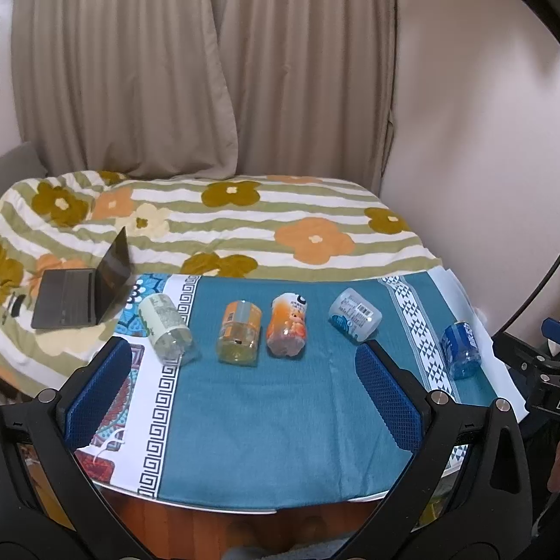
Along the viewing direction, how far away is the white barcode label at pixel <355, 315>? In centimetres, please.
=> Approximately 38.6 centimetres.
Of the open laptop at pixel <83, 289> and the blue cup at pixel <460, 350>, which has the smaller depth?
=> the blue cup
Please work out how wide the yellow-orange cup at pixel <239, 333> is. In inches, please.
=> Around 2.3 inches across.
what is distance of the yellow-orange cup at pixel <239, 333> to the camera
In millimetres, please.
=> Close to 357 millimetres.
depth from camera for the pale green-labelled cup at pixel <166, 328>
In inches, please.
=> Approximately 13.9 inches.
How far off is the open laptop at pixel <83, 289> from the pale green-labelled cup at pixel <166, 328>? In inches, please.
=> 22.6 inches or so.
